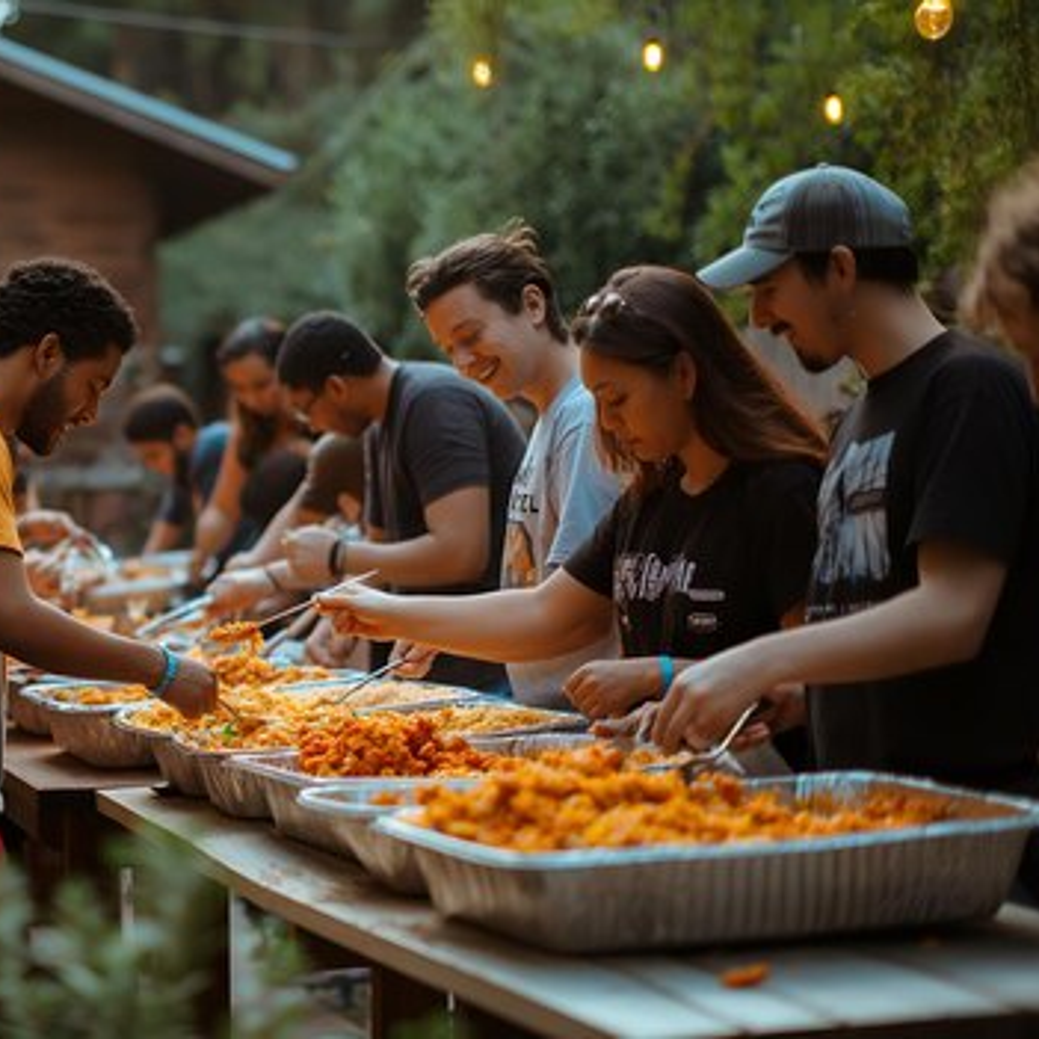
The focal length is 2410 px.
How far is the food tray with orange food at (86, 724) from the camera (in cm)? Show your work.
Opposite edges: (19, 691), (146, 702)
Physical span ≈ 31.0 cm
Span in the image = √((146 − 19)² + (702 − 691)²) = 127 px
Distance = focal length × physical span / span in the image = 2410 × 31.0 / 127 = 588.3 cm
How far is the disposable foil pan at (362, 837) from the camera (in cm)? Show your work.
Opposite edges: (296, 798), (410, 798)
Physical span ≈ 17.9 cm
Span in the image = 410 − 296 = 114 px
Distance = focal length × physical span / span in the image = 2410 × 17.9 / 114 = 378.4 cm
